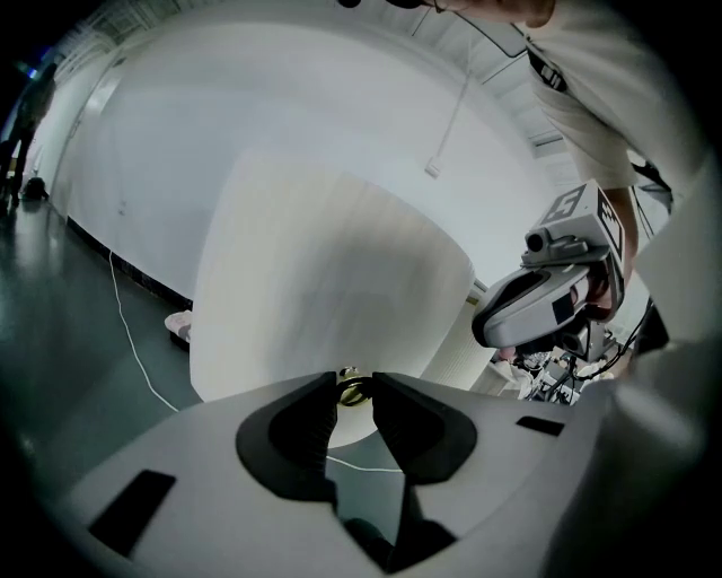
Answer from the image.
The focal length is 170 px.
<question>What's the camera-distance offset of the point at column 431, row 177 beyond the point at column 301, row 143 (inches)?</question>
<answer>Approx. 6.7 inches</answer>
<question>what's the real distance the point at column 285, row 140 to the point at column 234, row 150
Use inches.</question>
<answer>Approx. 10.8 inches</answer>
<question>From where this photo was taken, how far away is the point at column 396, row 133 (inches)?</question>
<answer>Approx. 29.1 inches</answer>
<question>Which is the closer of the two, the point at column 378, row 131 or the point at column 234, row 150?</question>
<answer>The point at column 234, row 150</answer>
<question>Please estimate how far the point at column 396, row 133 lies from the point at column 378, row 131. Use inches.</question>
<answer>Approx. 4.2 inches</answer>
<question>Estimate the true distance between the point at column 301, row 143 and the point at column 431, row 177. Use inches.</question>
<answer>Approx. 28.4 inches</answer>
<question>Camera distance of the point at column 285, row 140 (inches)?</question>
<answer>Approx. 25.3 inches</answer>
